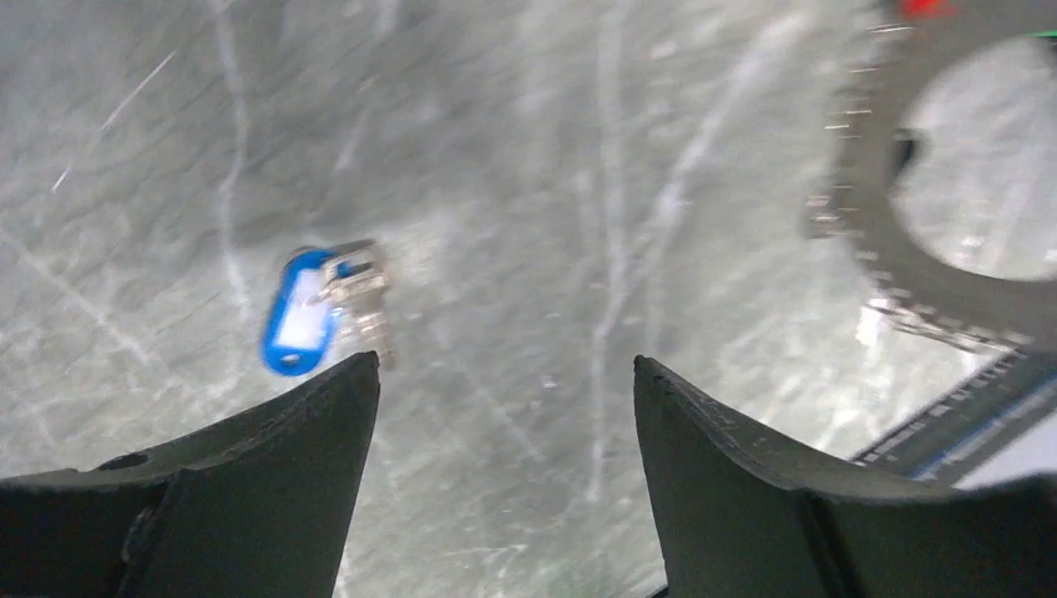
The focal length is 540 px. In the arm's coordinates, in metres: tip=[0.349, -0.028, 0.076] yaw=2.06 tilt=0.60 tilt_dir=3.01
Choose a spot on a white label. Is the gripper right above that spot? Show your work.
White label: at (302, 327)
Spot straight below the gripper: (447, 283)
Gap right in the picture ≈ -0.053 m
Gap up in the picture ≈ -0.009 m
Picture right, in the arm's axes = (cos(yaw), sin(yaw)) = (cos(2.06), sin(2.06)) = (-0.470, 0.883)
Picture up, in the arm's axes = (-sin(yaw), cos(yaw)) = (-0.883, -0.470)
Move = gap right · picture right + gap up · picture up = -0.053 · (-0.470, 0.883) + (-0.009) · (-0.883, -0.470) = (0.033, -0.043) m
Target = tip + move = (0.349, -0.028) + (0.033, -0.043) = (0.382, -0.071) m
Distance to move = √(0.033² + (-0.043)²) = 0.054 m
Lined up (within 0.02 m)? 0.054 ≥ 0.02, so no
